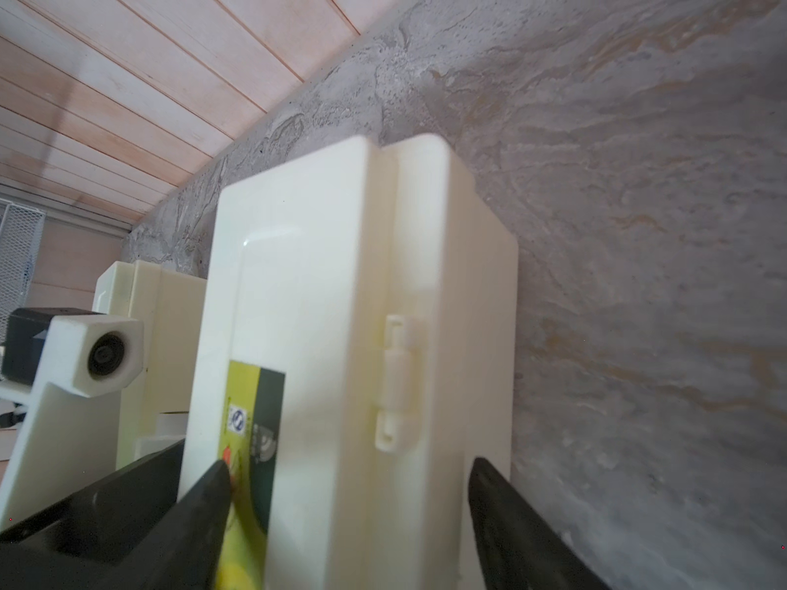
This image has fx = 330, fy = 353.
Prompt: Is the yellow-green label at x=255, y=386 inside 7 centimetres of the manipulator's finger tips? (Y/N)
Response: Y

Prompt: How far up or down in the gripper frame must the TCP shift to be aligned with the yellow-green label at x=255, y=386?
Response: 2.1 centimetres up

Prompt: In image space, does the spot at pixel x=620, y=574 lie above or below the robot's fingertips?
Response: below

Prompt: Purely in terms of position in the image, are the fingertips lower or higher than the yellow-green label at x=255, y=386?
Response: lower

